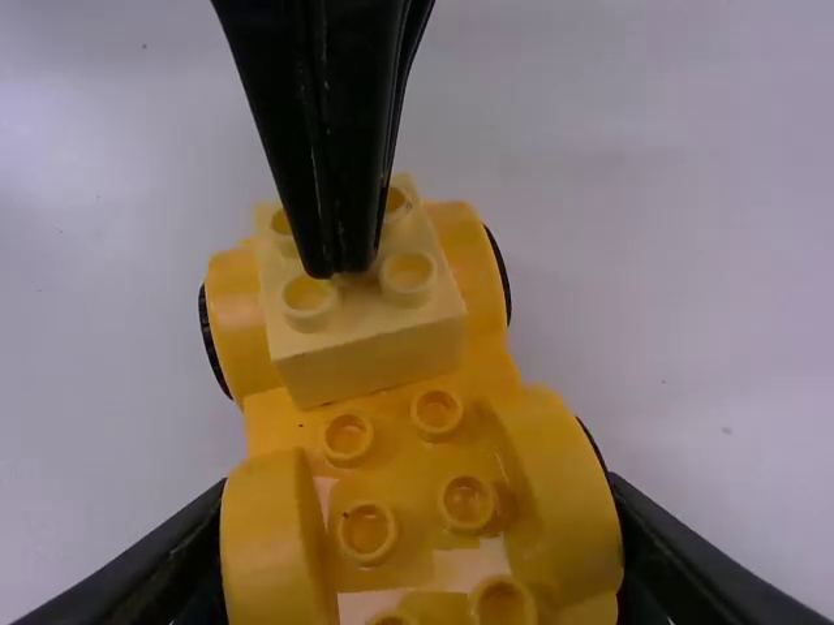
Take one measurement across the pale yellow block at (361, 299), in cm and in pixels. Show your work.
Physical size ≈ 3.4 cm
Endpoints: (267, 339), (447, 264)
Size in pixels = √((447 - 267)² + (339 - 264)²) = 195 px
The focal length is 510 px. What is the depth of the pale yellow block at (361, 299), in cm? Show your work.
Distance = focal length · physical size / size in pixels = 510 · 3.4 / 195 = 8.9 cm
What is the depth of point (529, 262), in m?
0.138
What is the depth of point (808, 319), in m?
0.125
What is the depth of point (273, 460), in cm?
8.2
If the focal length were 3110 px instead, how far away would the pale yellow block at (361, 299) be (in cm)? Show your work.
Distance = focal length · physical size / size in pixels = 3110 · 3.4 / 195 = 54.2 cm
